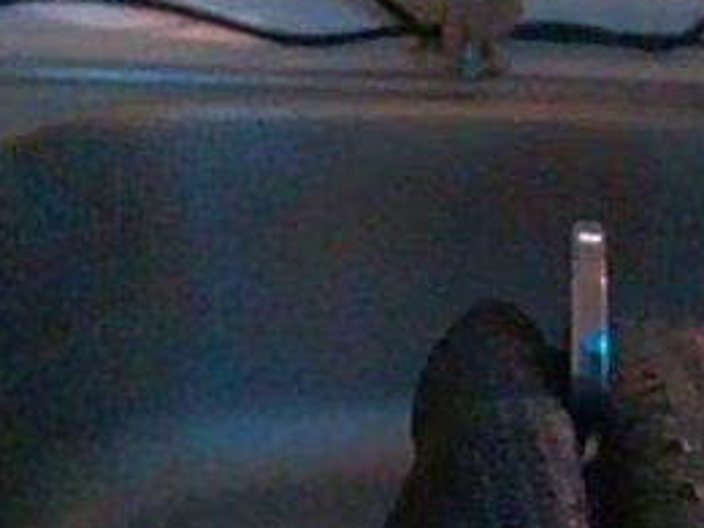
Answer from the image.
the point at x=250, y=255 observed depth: 46 cm
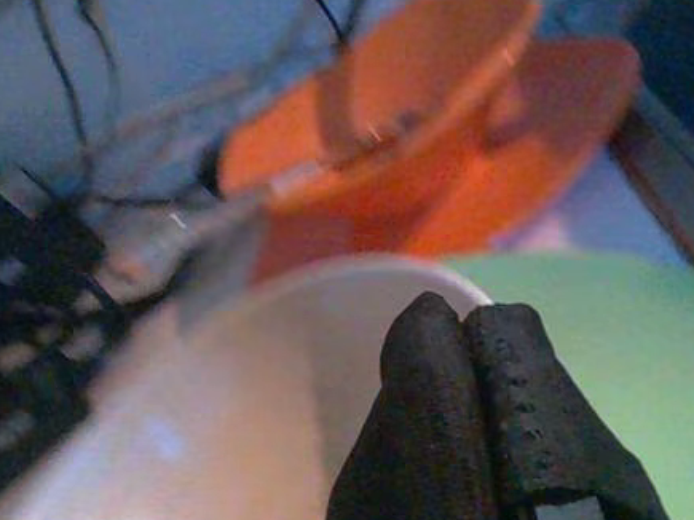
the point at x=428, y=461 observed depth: 6 cm
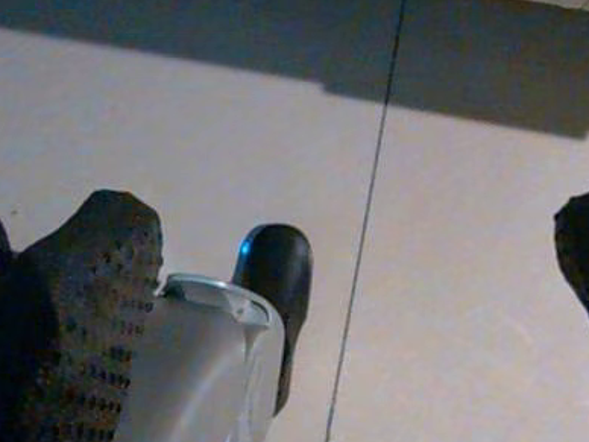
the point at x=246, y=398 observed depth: 26 cm
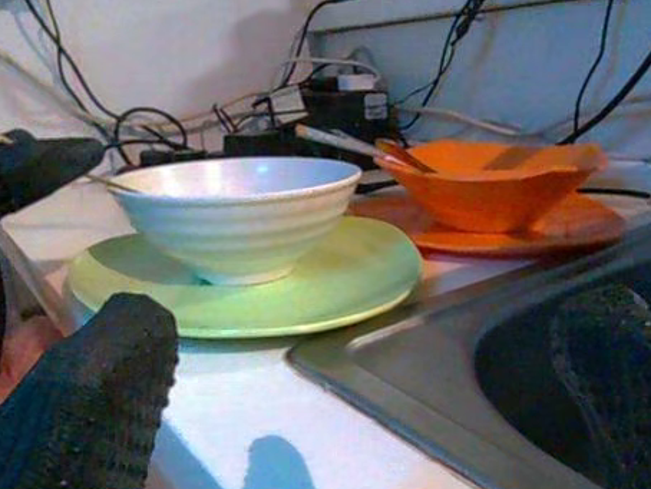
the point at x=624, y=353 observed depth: 8 cm
